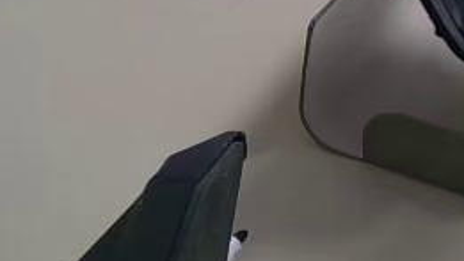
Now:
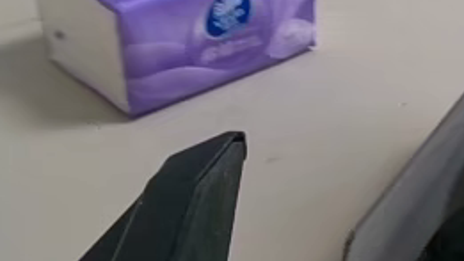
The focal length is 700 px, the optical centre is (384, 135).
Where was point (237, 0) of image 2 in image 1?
out of view
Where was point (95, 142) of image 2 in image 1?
out of view
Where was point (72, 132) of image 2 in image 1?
out of view
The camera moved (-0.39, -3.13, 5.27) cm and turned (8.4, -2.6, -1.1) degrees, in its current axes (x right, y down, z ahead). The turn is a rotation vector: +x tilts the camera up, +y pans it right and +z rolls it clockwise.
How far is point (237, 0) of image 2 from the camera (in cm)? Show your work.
In image 1: out of view, so can't triangulate
Estimated depth ~ 35.0 cm
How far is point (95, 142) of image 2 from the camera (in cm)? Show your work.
In image 1: out of view, so can't triangulate
Estimated depth ~ 32.3 cm
